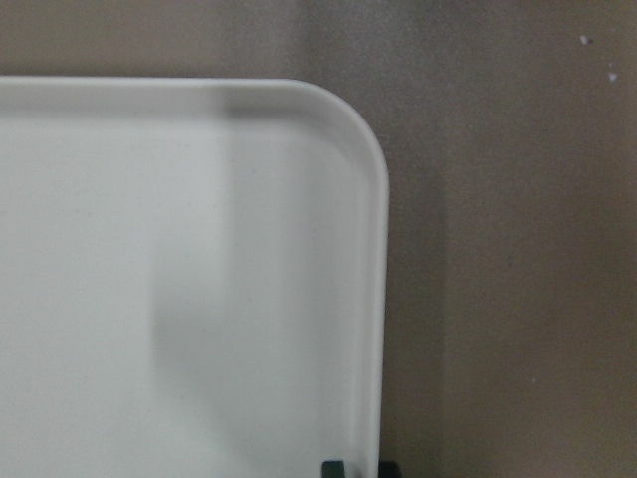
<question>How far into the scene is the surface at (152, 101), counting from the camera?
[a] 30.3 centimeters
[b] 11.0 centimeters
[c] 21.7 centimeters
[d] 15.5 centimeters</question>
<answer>[d] 15.5 centimeters</answer>
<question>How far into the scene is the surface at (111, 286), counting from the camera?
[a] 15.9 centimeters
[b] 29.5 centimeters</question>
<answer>[a] 15.9 centimeters</answer>
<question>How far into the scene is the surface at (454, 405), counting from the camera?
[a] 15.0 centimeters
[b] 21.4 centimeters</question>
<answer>[a] 15.0 centimeters</answer>
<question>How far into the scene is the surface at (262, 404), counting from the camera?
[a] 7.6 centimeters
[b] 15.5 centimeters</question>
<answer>[b] 15.5 centimeters</answer>
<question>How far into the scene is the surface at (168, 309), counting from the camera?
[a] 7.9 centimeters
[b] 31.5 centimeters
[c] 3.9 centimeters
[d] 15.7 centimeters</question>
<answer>[d] 15.7 centimeters</answer>
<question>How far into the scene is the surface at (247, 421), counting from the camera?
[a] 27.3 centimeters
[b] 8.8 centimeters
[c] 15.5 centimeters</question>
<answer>[c] 15.5 centimeters</answer>
